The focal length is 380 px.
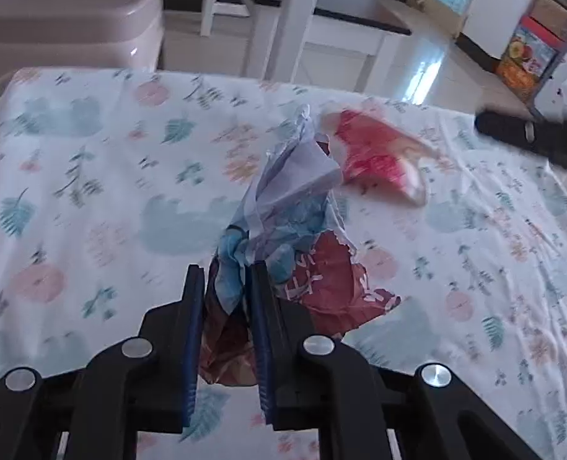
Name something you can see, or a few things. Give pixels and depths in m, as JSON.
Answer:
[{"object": "floral tablecloth", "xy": [83, 230], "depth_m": 0.169}, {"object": "beige plastic stool", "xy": [70, 25], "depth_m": 0.350}]

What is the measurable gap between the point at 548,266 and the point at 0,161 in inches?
15.41

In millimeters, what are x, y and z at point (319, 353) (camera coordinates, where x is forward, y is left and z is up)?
(81, -8, -27)

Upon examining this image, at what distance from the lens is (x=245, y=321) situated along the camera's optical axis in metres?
0.116

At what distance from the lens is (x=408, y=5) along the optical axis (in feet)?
9.149

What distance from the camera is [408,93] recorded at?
1579 mm

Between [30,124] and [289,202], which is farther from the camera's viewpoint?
[30,124]

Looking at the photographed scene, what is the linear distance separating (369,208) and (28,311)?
0.644 ft

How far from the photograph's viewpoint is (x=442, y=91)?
171.4 centimetres

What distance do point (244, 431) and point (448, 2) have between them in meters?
3.379

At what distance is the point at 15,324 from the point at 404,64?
202.6 cm

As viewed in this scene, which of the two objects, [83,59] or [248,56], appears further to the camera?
[248,56]

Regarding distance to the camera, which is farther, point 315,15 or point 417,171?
point 315,15

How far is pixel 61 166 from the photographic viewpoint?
18.6 centimetres

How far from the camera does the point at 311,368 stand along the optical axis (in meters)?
0.079

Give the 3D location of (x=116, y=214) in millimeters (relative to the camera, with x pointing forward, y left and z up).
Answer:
(181, 84, 7)

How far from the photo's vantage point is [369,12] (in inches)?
25.38

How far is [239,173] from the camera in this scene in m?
0.223
